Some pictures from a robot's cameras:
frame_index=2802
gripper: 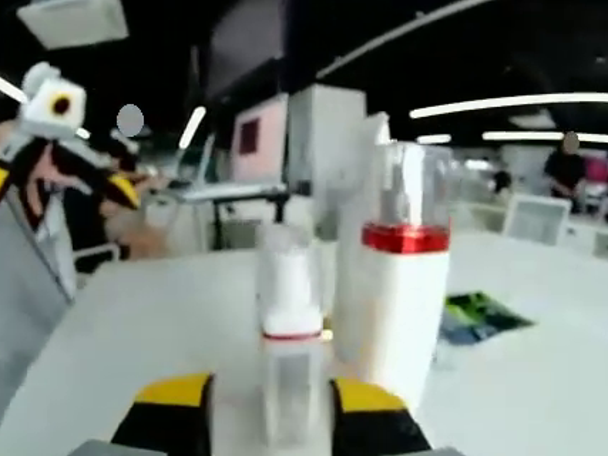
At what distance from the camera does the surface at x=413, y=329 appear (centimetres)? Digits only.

13.1

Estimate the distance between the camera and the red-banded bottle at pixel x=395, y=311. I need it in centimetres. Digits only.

13.1

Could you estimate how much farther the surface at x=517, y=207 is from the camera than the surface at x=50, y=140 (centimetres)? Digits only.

108.1

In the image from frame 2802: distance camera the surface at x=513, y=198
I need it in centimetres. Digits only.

131.2

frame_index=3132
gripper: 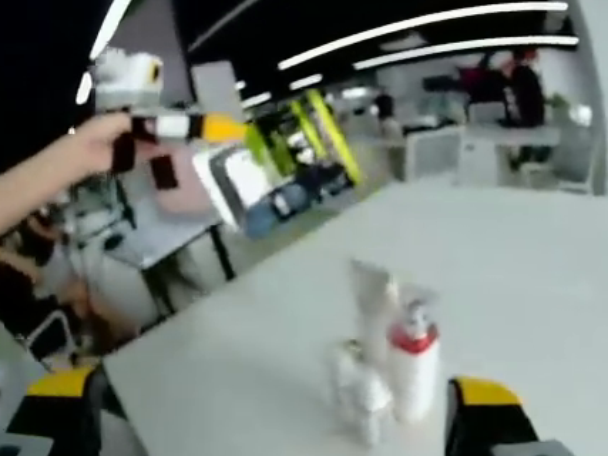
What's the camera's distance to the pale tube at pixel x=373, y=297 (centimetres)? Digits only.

27.3

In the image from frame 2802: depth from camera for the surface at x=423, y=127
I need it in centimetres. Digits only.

532.5

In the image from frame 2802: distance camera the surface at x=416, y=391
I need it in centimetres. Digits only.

14.0

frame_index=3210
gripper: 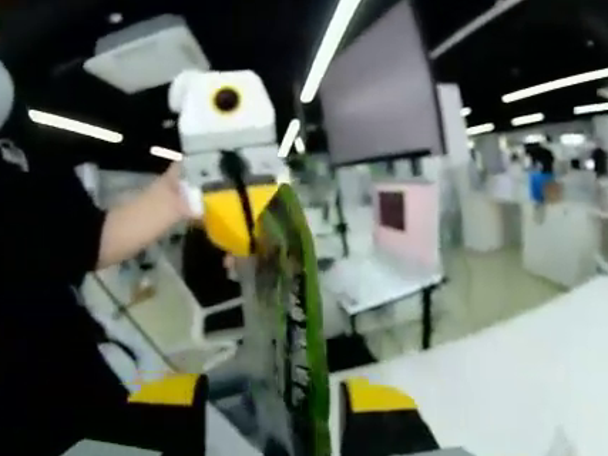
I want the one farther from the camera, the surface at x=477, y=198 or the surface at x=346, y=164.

surface at x=477, y=198

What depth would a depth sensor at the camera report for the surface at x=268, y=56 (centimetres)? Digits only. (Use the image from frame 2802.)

62.1

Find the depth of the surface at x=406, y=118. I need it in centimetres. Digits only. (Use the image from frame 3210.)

60.1

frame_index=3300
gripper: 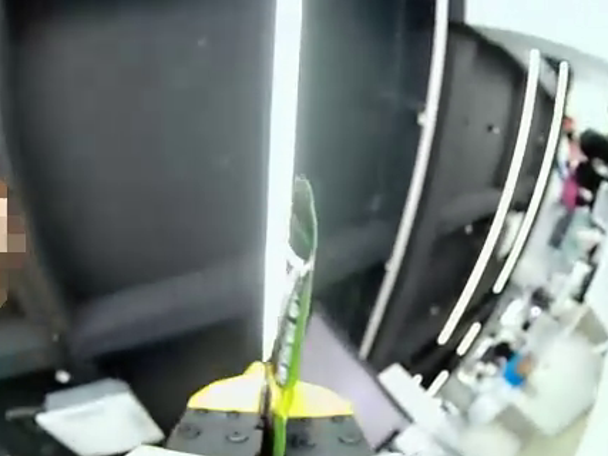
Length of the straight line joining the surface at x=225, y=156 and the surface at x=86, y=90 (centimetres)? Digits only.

109.5

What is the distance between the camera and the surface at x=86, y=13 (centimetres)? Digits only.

109.5

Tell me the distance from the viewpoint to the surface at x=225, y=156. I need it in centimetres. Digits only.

207.5

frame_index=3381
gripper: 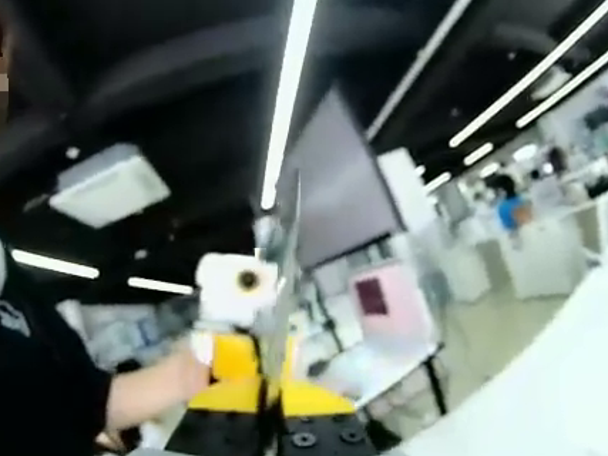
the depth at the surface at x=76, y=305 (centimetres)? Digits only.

407.5

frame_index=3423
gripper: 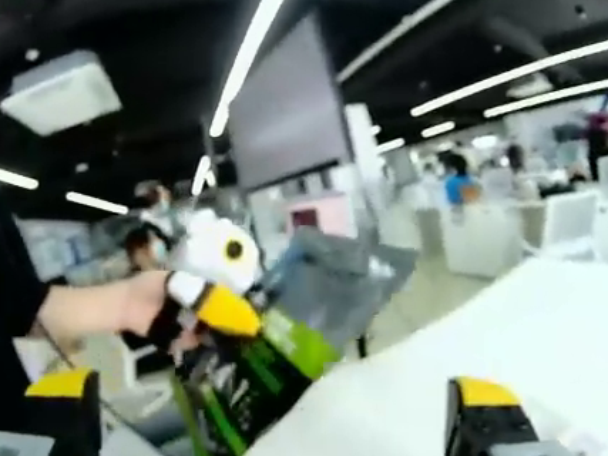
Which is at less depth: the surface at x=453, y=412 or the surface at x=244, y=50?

surface at x=453, y=412

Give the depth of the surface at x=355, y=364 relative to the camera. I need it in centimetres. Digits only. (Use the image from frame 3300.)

56.9

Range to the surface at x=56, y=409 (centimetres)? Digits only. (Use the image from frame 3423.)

5.7

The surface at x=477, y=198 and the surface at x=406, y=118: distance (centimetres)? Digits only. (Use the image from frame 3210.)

319.8

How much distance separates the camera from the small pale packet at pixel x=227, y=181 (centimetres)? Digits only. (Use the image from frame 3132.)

32.9

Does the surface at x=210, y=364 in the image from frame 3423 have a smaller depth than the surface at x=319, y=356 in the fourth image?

Yes

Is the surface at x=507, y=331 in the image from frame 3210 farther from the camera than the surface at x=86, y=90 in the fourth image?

No

